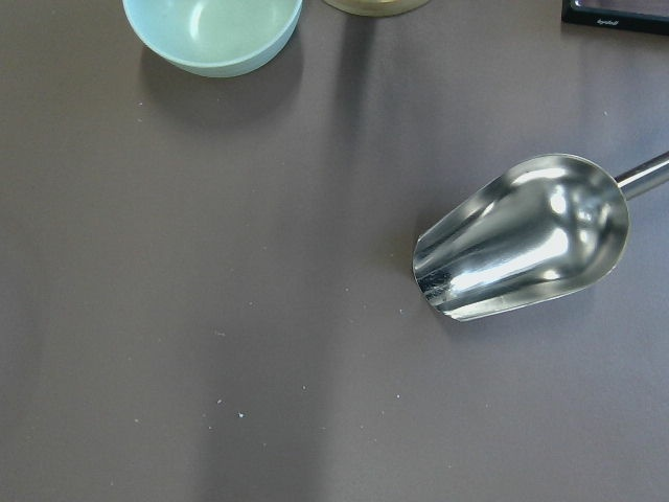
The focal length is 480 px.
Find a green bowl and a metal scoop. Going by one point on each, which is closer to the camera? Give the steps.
Green bowl: pixel (213, 31), depth ~ 39.9 cm
Metal scoop: pixel (523, 234), depth ~ 34.5 cm
Depths: 34.5 < 39.9
Closer to the camera: metal scoop
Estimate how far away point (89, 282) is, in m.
0.381
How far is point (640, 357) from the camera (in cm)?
35.4
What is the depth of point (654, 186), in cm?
34.9
